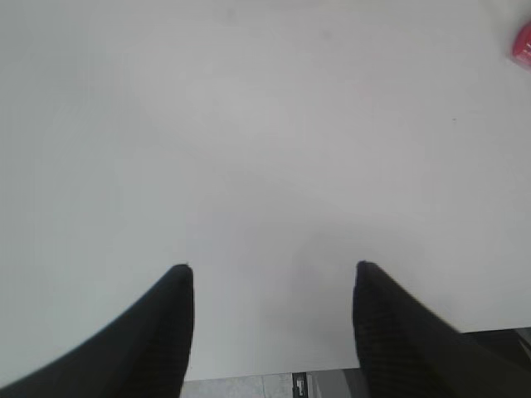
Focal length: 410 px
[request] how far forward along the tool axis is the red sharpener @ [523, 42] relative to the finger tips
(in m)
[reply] About 0.239 metres.
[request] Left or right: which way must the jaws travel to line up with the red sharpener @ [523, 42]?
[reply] Right.
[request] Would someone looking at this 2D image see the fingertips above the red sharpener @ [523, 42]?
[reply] No.
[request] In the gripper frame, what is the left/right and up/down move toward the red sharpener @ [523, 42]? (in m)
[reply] 0.196 metres to the right / 0.062 metres up.
